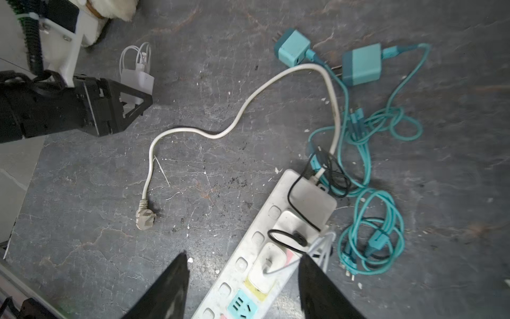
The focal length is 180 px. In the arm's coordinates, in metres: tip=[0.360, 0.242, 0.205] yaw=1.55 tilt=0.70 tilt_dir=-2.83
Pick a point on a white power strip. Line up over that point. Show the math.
White power strip: pixel (243, 293)
Going straight down, the gripper lands at: (273, 220)
Offset right in the picture ≈ -0.044 m
Offset up in the picture ≈ -0.092 m
Picture right, in the arm's axes = (cos(yaw), sin(yaw)) = (cos(1.55), sin(1.55)) = (0.021, 1.000)
Picture up, in the arm's axes = (-sin(yaw), cos(yaw)) = (-1.000, 0.021)
Move = offset right × picture right + offset up × picture up = -0.044 × (0.021, 1.000) + (-0.092) × (-1.000, 0.021) = (0.091, -0.046) m
Goal = tip + move = (0.360, 0.242) + (0.091, -0.046) = (0.451, 0.196) m
Length of the move = √(0.091² + (-0.046)²) = 0.102 m
Lined up already (within 0.02 m)? 0.102 ≥ 0.02, so no
